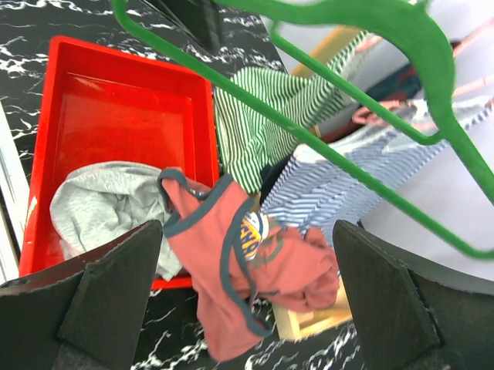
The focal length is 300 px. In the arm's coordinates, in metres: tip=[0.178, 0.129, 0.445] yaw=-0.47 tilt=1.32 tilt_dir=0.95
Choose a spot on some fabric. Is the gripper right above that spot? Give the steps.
Fabric: at (103, 200)
Where the gripper would land: (123, 291)
Gap right in the image ≈ -0.057 m
Gap up in the image ≈ 0.132 m
Image right, in the arm's axes = (cos(yaw), sin(yaw)) = (cos(-0.47), sin(-0.47)) = (0.892, -0.453)
Image up, in the arm's axes = (-sin(yaw), cos(yaw)) = (0.453, 0.892)
Move = gap right * image right + gap up * image up = -0.057 * (0.892, -0.453) + 0.132 * (0.453, 0.892) = (0.009, 0.144) m
New position = tip + move = (0.178, 0.129) + (0.009, 0.144) = (0.187, 0.273) m
Length of the move = sqrt(0.009^2 + 0.144^2) = 0.144 m
Lined up (within 0.02 m)? 0.144 >= 0.02, so no
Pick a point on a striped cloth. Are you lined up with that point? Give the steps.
Striped cloth: at (312, 193)
Where the gripper would land: (123, 291)
Gap right in the image ≈ 0.258 m
Gap up in the image ≈ 0.156 m
Image right, in the arm's axes = (cos(yaw), sin(yaw)) = (cos(-0.47), sin(-0.47)) = (0.892, -0.453)
Image up, in the arm's axes = (-sin(yaw), cos(yaw)) = (0.453, 0.892)
Move = gap right * image right + gap up * image up = 0.258 * (0.892, -0.453) + 0.156 * (0.453, 0.892) = (0.301, 0.022) m
New position = tip + move = (0.178, 0.129) + (0.301, 0.022) = (0.479, 0.151) m
Length of the move = sqrt(0.301^2 + 0.022^2) = 0.302 m
Lined up (within 0.02 m)? 0.302 >= 0.02, so no
